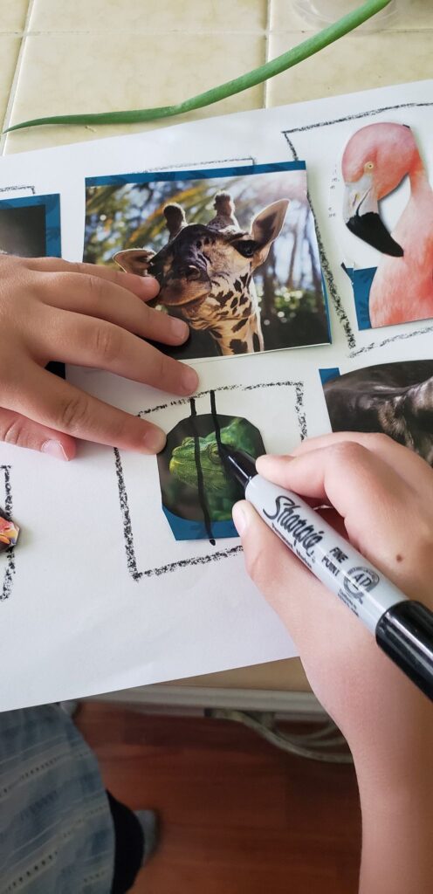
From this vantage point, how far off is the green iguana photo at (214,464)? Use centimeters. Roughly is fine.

Around 29 cm.

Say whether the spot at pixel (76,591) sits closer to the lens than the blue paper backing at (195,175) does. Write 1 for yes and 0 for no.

1

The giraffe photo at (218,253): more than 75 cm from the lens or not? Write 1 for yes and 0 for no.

0

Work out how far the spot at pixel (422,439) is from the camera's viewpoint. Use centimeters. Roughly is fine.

Roughly 29 cm.

